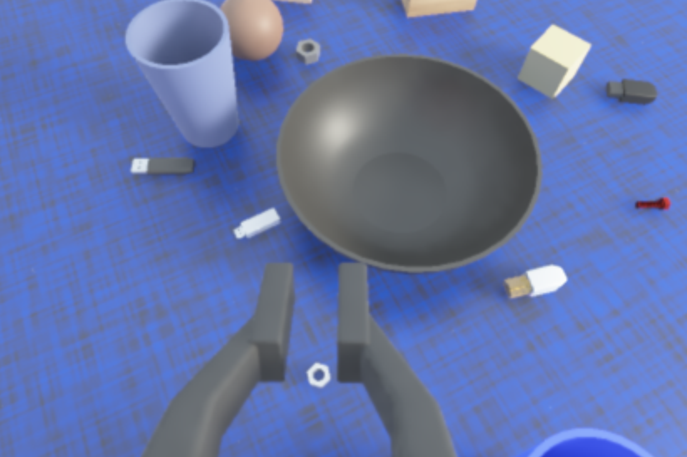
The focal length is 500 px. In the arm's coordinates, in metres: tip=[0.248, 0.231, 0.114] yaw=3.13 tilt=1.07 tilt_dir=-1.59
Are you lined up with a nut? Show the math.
Nut: at (312, 370)
Going straight down, the gripper lands at: (326, 379)
Offset right in the image ≈ -0.009 m
Offset up in the image ≈ 0.006 m
Image right, in the arm's axes = (cos(yaw), sin(yaw)) = (cos(3.13), sin(3.13)) = (-1.000, 0.012)
Image up, in the arm's axes = (-sin(yaw), cos(yaw)) = (-0.012, -1.000)
Move = offset right · image right + offset up · image up = -0.009 · (-1.000, 0.012) + 0.006 · (-0.012, -1.000) = (0.009, -0.006) m
Target = tip + move = (0.248, 0.231) + (0.009, -0.006) = (0.257, 0.225) m
Distance to move = √(0.009² + (-0.006)²) = 0.011 m
Lined up (within 0.02 m)? 0.011 < 0.02, so yes
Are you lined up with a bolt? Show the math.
Bolt: at (659, 205)
Going straight down, the gripper lands at: (326, 379)
Offset right in the image ≈ 0.249 m
Offset up in the image ≈ 0.130 m
Image right, in the arm's axes = (cos(yaw), sin(yaw)) = (cos(3.13), sin(3.13)) = (-1.000, 0.012)
Image up, in the arm's axes = (-sin(yaw), cos(yaw)) = (-0.012, -1.000)
Move = offset right · image right + offset up · image up = 0.249 · (-1.000, 0.012) + 0.130 · (-0.012, -1.000) = (-0.251, -0.127) m
Target = tip + move = (0.248, 0.231) + (-0.251, -0.127) = (-0.003, 0.104) m
Distance to move = √((-0.251)² + (-0.127)²) = 0.281 m
Lined up (within 0.02 m)? 0.281 ≥ 0.02, so no
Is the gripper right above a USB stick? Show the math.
USB stick: at (163, 166)
Going straight down, the gripper lands at: (326, 379)
Offset right in the image ≈ -0.131 m
Offset up in the image ≈ 0.160 m
Image right, in the arm's axes = (cos(yaw), sin(yaw)) = (cos(3.13), sin(3.13)) = (-1.000, 0.012)
Image up, in the arm's axes = (-sin(yaw), cos(yaw)) = (-0.012, -1.000)
Move = offset right · image right + offset up · image up = -0.131 · (-1.000, 0.012) + 0.160 · (-0.012, -1.000) = (0.129, -0.162) m
Target = tip + move = (0.248, 0.231) + (0.129, -0.162) = (0.377, 0.069) m
Distance to move = √(0.129² + (-0.162)²) = 0.207 m
Lined up (within 0.02 m)? 0.207 ≥ 0.02, so no
